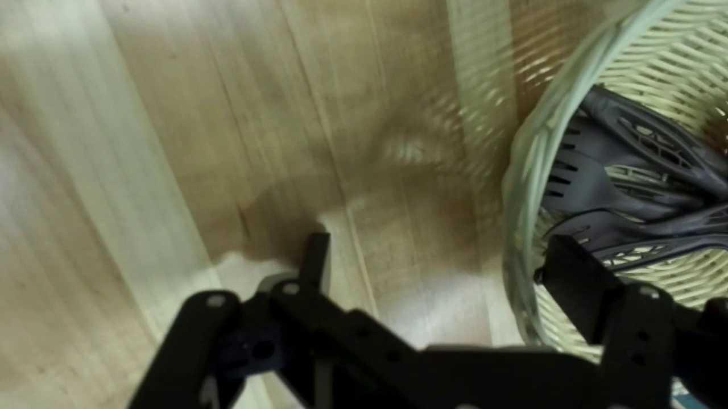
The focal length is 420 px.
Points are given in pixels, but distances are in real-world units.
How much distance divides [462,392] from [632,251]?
0.501 ft

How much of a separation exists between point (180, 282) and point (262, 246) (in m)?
0.030

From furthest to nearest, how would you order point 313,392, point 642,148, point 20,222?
point 642,148 → point 20,222 → point 313,392

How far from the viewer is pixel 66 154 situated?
4.77 inches

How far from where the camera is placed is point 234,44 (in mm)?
128

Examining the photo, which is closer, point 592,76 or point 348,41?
point 592,76

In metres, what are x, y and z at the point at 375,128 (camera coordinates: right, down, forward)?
(0.004, -0.028, 0.152)

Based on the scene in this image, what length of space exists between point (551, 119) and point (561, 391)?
2.68 inches

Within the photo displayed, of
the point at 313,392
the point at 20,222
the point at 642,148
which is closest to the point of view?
the point at 313,392

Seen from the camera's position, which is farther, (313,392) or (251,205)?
(251,205)

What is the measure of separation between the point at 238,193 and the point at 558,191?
12.5 cm

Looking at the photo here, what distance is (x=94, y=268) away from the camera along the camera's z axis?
0.132m

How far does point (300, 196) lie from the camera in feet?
0.490

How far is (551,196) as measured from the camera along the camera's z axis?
0.170 meters

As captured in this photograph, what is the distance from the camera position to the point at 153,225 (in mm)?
135

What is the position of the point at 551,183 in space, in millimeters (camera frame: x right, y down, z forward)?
(75, -8, 166)

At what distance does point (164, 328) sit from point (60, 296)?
0.033m

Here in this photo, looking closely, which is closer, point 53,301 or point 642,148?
point 53,301

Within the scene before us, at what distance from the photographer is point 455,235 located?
0.587 ft

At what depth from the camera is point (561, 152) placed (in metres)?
0.163

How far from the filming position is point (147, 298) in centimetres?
14.1

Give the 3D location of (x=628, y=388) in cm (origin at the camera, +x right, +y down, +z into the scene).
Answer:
(4.7, 3.3, 7.4)

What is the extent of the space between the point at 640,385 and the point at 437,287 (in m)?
0.110
